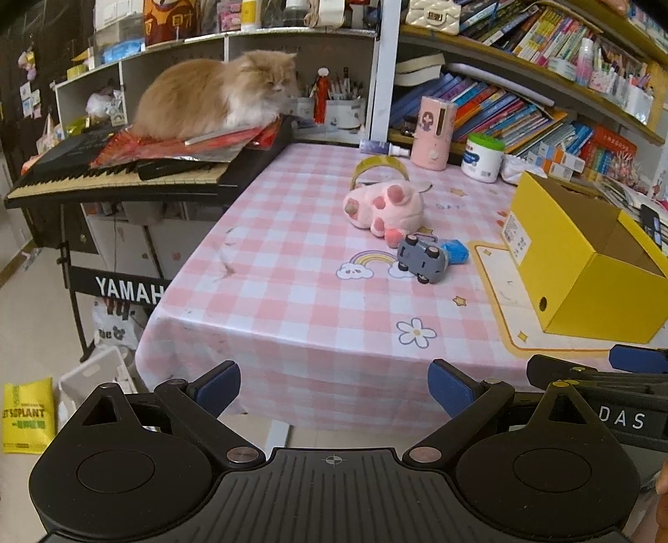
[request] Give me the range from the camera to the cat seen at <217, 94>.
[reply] Approximately 54.5 centimetres
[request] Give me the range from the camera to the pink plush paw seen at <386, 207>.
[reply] Approximately 37.7 centimetres
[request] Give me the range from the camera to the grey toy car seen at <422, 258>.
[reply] Approximately 33.9 centimetres
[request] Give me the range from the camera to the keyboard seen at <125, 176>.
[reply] Approximately 52.7 centimetres
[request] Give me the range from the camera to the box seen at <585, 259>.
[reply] Approximately 23.7 centimetres
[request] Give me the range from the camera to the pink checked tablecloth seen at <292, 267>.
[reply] Approximately 35.6 centimetres
